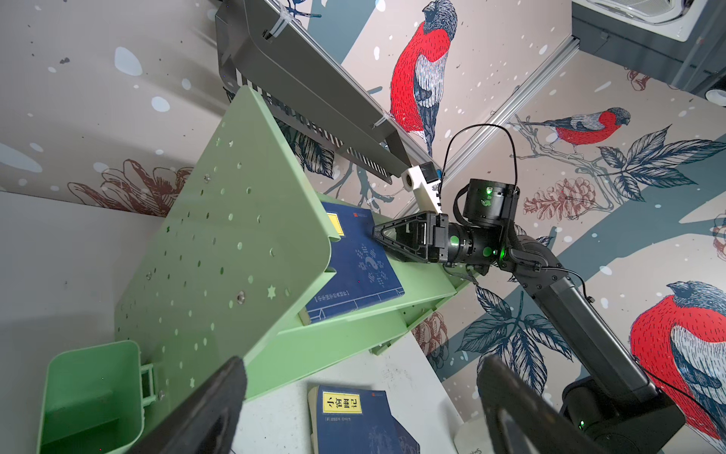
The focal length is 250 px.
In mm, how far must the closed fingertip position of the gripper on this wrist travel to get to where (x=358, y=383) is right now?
561

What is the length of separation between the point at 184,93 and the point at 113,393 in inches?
15.60

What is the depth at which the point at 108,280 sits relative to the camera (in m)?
0.38

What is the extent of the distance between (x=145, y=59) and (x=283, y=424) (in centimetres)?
55.6

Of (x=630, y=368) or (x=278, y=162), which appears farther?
(x=630, y=368)

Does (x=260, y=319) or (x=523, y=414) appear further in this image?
(x=260, y=319)

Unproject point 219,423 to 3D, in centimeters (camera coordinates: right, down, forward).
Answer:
(-4.4, 5.9, 8.0)

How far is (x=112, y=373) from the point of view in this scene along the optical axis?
27.3 centimetres

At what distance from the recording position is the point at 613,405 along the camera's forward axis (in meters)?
0.35

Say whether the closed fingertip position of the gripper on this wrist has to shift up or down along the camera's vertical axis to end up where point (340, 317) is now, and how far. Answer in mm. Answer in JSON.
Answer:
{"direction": "down", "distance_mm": 33}

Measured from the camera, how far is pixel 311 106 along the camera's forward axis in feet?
1.14

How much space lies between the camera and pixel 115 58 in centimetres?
34.7

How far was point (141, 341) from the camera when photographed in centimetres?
28.8

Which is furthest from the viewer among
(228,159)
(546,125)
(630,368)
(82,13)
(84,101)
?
(546,125)

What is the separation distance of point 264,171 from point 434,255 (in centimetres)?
24.7

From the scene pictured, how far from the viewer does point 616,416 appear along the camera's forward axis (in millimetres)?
343

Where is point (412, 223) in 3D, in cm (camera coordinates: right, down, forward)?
(7.2, 0.3, 36.1)

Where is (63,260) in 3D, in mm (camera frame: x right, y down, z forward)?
(-418, 52, 357)

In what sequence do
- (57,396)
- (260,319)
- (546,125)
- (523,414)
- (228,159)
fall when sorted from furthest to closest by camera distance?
(546,125) > (57,396) > (228,159) > (260,319) > (523,414)

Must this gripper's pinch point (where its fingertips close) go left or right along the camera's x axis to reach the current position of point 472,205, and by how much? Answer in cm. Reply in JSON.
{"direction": "right", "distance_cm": 16.9}

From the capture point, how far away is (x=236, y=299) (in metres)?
0.20

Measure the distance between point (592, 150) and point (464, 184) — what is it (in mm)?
346

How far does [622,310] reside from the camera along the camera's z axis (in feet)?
2.04

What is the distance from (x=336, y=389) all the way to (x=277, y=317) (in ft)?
1.33

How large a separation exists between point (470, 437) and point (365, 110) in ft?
2.53

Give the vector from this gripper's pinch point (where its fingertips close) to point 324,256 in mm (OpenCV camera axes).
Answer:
(-21, -32, 56)

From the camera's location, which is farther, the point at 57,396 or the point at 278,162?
the point at 57,396
